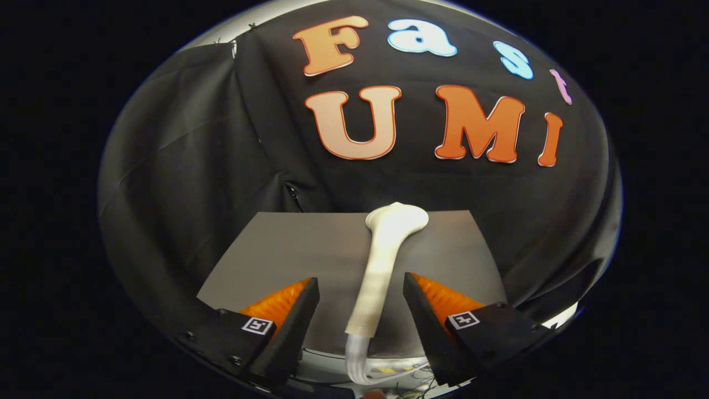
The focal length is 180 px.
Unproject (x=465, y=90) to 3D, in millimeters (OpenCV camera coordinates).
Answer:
(359, -449, 403)

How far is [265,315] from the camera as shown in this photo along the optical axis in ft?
0.262

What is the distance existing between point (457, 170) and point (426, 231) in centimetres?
46.7

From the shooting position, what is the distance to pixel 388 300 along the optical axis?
0.690 ft

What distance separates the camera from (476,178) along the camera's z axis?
0.614 meters

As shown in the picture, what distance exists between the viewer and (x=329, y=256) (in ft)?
0.947

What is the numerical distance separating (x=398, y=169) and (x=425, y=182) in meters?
0.128

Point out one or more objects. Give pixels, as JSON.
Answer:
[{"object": "pale ribbed hose", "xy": [356, 362]}]

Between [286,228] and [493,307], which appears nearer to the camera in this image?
[493,307]

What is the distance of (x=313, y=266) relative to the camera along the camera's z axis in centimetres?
27.6

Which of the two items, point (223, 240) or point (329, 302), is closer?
point (329, 302)

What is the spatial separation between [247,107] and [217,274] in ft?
2.719

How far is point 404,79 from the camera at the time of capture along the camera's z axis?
459mm

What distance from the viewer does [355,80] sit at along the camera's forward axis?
0.507m

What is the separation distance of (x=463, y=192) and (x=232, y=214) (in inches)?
38.95

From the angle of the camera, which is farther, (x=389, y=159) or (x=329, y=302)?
(x=389, y=159)

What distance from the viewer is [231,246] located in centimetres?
32.4

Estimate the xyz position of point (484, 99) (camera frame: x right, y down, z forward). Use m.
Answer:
(0.435, -0.425, 0.397)
